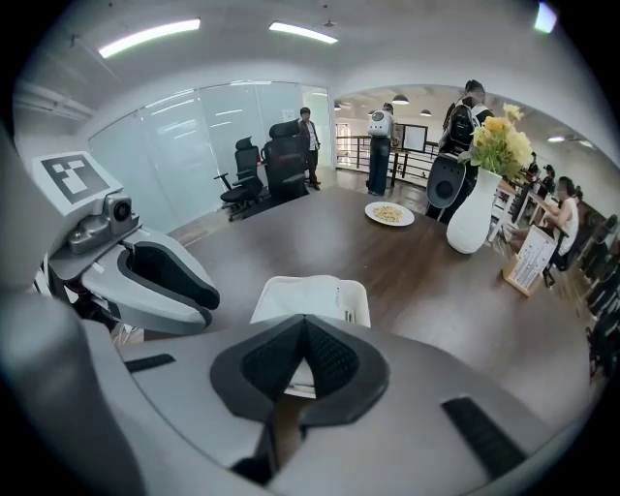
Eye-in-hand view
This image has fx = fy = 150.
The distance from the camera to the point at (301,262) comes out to 0.31m.
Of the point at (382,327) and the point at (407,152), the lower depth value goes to the point at (382,327).
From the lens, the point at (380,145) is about 1.72m away.
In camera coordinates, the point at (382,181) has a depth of 2.08m.
